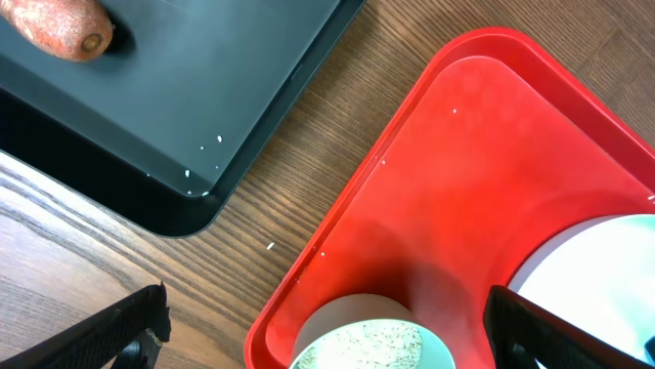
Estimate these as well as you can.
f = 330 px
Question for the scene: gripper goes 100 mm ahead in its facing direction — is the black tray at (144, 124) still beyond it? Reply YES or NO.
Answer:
YES
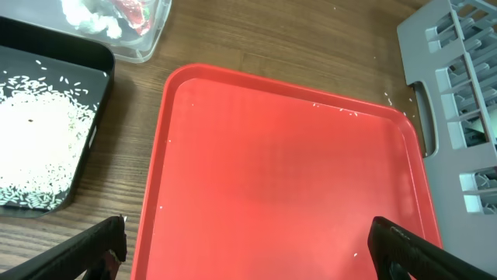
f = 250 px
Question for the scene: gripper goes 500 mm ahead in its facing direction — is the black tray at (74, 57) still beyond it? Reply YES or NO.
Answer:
NO
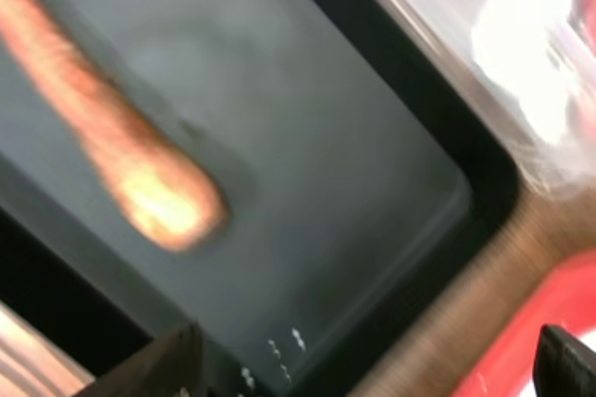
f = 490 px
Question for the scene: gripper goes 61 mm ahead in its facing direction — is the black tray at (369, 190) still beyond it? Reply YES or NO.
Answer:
YES
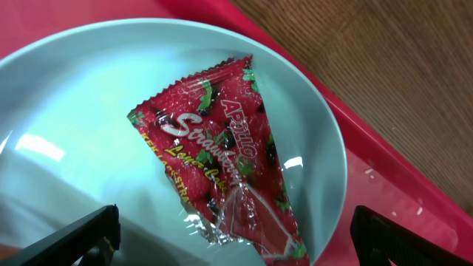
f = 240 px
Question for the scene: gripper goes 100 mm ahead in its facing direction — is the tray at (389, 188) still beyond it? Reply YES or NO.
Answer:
NO
